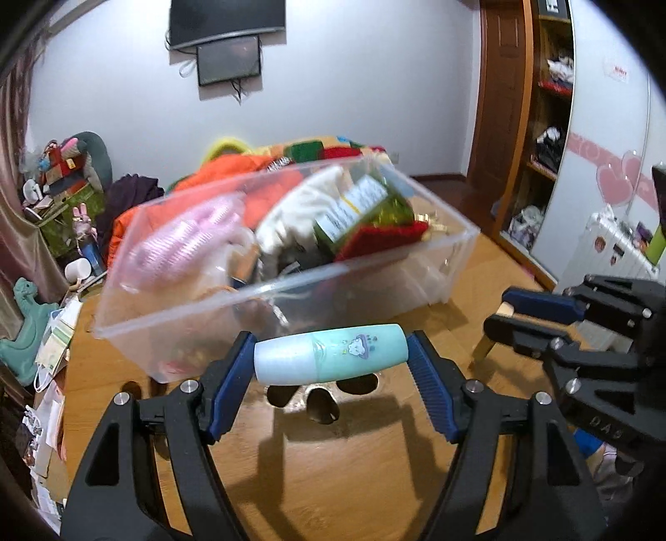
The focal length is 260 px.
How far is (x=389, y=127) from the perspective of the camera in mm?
1787

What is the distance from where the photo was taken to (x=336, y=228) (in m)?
0.141

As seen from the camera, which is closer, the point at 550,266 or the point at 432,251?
the point at 432,251

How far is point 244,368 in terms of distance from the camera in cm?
9.6

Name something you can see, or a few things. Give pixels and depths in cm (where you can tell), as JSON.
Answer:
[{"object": "small teal bottle", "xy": [331, 354], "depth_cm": 10.6}, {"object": "pink comb", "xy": [183, 246], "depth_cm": 13.2}, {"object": "red cloth", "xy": [383, 239], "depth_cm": 12.9}, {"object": "green packet", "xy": [362, 212], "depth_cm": 13.8}, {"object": "clear plastic bin", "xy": [291, 287]}]

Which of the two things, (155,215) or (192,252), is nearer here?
(192,252)

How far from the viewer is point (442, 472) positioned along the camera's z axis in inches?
4.27

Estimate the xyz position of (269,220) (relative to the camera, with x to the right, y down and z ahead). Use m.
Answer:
(-0.045, -0.035, 0.177)

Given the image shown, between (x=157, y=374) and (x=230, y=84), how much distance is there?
1.727 m

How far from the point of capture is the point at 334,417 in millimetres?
142

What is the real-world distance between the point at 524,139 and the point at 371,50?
3.945 feet

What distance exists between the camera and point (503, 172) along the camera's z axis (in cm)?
174.5

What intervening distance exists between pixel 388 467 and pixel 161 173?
1.917 metres

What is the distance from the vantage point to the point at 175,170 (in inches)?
55.88

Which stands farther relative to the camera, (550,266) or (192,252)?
(550,266)

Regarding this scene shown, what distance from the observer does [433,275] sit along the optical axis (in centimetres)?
17.7

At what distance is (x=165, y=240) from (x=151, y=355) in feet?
0.234

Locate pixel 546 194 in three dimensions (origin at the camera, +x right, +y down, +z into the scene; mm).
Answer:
(1394, -489, 1185)
